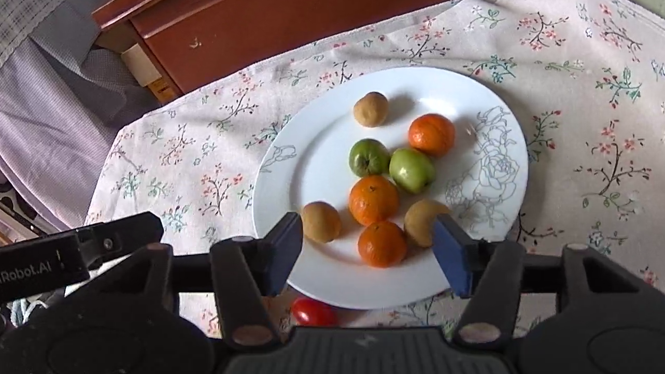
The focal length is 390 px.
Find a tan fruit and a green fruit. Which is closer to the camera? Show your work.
Tan fruit: at (421, 216), depth ≈ 22.1 cm
Green fruit: at (369, 157), depth ≈ 26.1 cm
Compare the depths: 22.1 < 26.1
Closer: tan fruit
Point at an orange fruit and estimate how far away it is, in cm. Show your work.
Location: (375, 197)
Edge pixels: (348, 206), (397, 191)
Size in pixels = √((397 − 348)² + (206 − 191)²) = 51 px
Physical size ≈ 3.3 cm
Distance = focal length × physical size / size in pixels = 390 × 3.3 / 51 = 25.2 cm
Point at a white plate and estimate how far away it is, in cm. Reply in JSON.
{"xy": [481, 178], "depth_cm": 24.8}
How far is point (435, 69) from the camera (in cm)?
31.8
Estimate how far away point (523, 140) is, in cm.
24.6
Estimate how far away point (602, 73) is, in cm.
26.8
